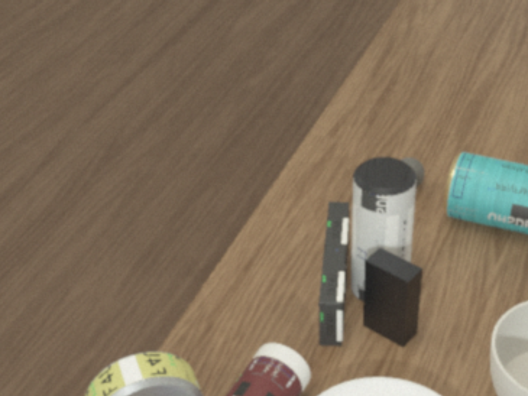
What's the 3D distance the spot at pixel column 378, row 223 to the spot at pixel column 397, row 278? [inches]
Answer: Around 2 in.
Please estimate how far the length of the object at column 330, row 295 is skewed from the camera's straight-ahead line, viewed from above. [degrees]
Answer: Around 9 deg.
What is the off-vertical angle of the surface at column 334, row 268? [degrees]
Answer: Around 90 deg.
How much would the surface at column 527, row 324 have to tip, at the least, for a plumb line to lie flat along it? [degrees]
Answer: Around 8 deg.
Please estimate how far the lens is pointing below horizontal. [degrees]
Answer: Around 37 deg.
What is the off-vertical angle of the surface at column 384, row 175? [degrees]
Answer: Around 90 deg.
